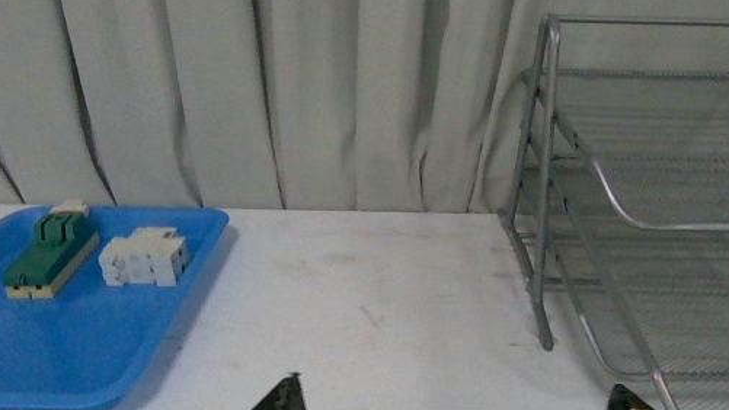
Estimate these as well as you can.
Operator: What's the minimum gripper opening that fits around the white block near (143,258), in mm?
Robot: approx. 86 mm
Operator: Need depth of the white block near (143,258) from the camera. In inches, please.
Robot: approx. 22.9 in
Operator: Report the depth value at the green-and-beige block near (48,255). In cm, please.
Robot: approx. 59.6 cm
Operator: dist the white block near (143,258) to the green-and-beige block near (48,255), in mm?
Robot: approx. 107 mm
